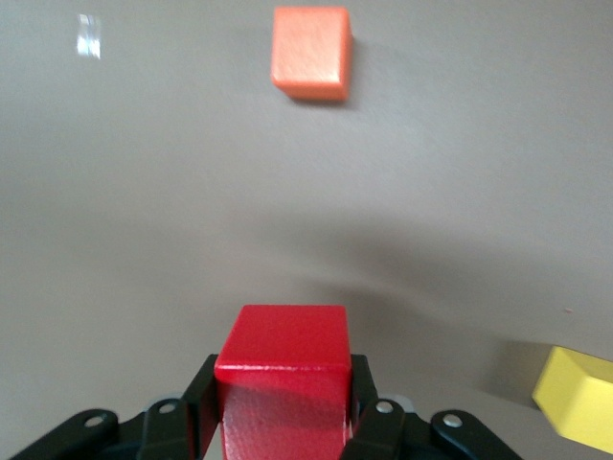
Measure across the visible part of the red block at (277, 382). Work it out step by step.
Real span ≈ 4.8 cm
Edge pixels: (217, 382), (350, 382)
Span in pixels = 350 - 217 = 133 px
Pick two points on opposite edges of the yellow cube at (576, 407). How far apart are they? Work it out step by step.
Real span ≈ 6.5 cm
Edge pixels: (568, 438), (592, 356)
Span in pixels = √((592 - 568)² + (438 - 356)²) = 85 px
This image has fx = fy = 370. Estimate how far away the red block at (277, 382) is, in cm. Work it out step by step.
Distance from the camera = focal length · real span / span in pixels = 370 · 4.8 / 133 = 13.4 cm
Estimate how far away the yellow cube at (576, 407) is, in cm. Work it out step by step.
Distance from the camera = focal length · real span / span in pixels = 370 · 6.5 / 85 = 28.3 cm
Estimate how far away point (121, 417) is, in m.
0.391
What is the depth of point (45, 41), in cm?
33.3
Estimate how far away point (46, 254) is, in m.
0.373
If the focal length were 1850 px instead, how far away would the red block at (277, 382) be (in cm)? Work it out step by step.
Distance from the camera = focal length · real span / span in pixels = 1850 · 4.8 / 133 = 66.8 cm
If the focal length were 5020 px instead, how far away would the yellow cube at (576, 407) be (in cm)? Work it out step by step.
Distance from the camera = focal length · real span / span in pixels = 5020 · 6.5 / 85 = 383.9 cm
